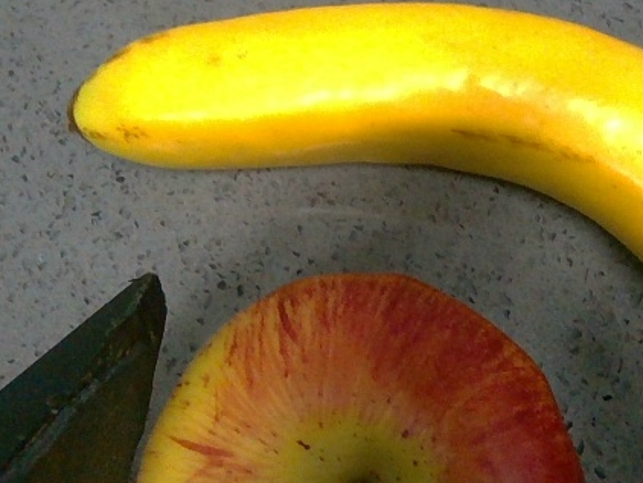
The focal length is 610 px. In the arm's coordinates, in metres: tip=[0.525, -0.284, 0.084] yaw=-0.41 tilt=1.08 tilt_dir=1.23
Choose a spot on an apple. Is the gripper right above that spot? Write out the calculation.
Apple: at (369, 409)
Going straight down, the gripper lands at: (405, 284)
Error right in the image ≈ -0.005 m
Error up in the image ≈ -0.021 m
Image right, in the arm's axes = (cos(yaw), sin(yaw)) = (cos(-0.41), sin(-0.41)) = (0.917, -0.399)
Image up, in the arm's axes = (-sin(yaw), cos(yaw)) = (0.399, 0.917)
Move = error right · image right + error up · image up = -0.005 · (0.917, -0.399) + (-0.021) · (0.399, 0.917) = (-0.013, -0.017) m
Target = tip + move = (0.525, -0.284) + (-0.013, -0.017) = (0.512, -0.301) m
Distance to move = √((-0.013)² + (-0.017)²) = 0.021 m
Lined up (within 0.02 m)? 0.021 ≥ 0.02, so no
